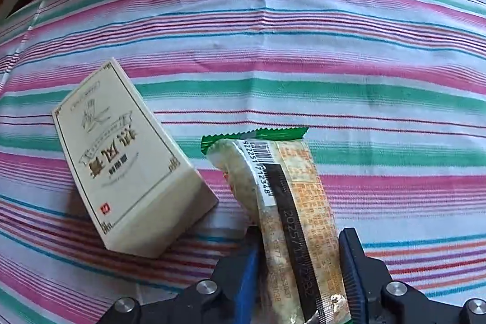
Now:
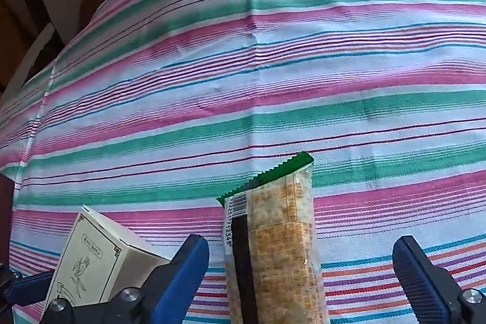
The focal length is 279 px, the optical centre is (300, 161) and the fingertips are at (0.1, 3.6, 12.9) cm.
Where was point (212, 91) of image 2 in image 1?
[211, 47]
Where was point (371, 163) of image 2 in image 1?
[368, 148]
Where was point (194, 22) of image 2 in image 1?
out of view
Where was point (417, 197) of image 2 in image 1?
[408, 190]
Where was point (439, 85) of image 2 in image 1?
[441, 86]
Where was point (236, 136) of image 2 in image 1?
[232, 98]
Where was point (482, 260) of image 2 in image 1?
[460, 260]
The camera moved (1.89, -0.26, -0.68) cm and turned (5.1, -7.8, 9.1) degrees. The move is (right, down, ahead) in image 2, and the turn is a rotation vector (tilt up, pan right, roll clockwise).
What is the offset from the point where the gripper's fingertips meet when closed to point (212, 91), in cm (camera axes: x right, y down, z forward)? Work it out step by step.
Same point in image 1: (211, 47)
Lens distortion: too large to triangulate
Depth ≈ 21.2 cm
Right of the camera ≈ -7.0 cm
Down from the camera ≈ -5.7 cm
From the fingertips = (right, down, depth) - fingertips = (-7.0, -5.7, 21.2) - (0.1, 3.6, 12.9) = (-7.1, -9.3, 8.3) cm
Is that point where the fingertips would close? no
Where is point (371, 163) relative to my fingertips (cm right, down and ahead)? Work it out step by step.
Same point in image 1: (368, 148)
Lens distortion: small
Without the rotation = (368, 148) rotated by (-5.1, 7.8, -9.1) degrees = (408, 159)
Parallax in x = 408 - 371 = 37 px
Pixels from centre = 408 - 300 = 108 px
Depth = (focal length × move right - pixels from centre × move ahead) / parallax = (279 × 1.89 - 108 × (-0.68)) / 37 = (527.31 - (-73.44)) / 37 = 600.75 / 37 = 16.2 cm
Right of the camera ≈ 4.3 cm
Down from the camera ≈ 0.1 cm
From the fingertips = (right, down, depth) - fingertips = (4.3, 0.1, 16.2) - (0.1, 3.6, 12.9) = (4.2, -3.5, 3.3) cm
Is that point where the fingertips would close? no
